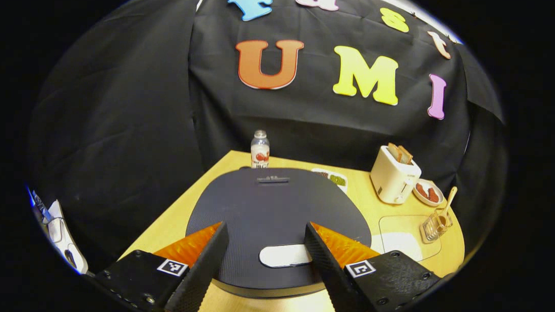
distance from camera to the small bottle at (260, 150)?
51.5 centimeters.
distance from camera to the surface at (265, 38)?
54.5 centimeters.
distance from camera to the surface at (250, 161)?
66.9 centimeters.
distance from camera to the surface at (193, 69)?
63.0 centimeters.
distance from camera to the surface at (296, 84)?
62.4 centimeters.
distance from camera to the surface at (224, 74)?
65.0 centimeters.
between the surface at (376, 207) and the surface at (170, 163) which is further from camera
The surface at (170, 163).
